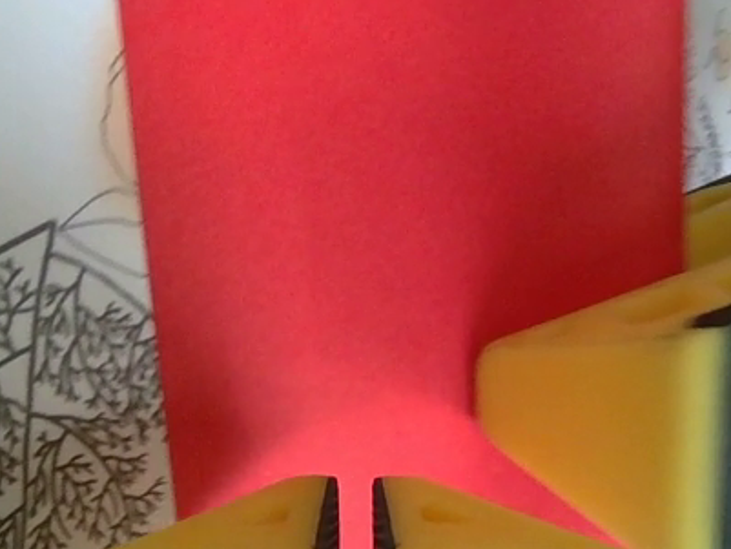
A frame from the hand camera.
Let me know the depth of point <217, 276>. Tell me briefly.

Measured from the camera, point <217, 276> is 9.7 cm away.

What's the straight distance from point <631, 436> over to point <90, 278>? Tell me briefly.

Between point <631, 436> and point <90, 278>, the distance is 7.1 cm.

How far into the scene is point <90, 278>, counting from the camera? Tell me briefly.

Point <90, 278> is at a depth of 8.5 cm.

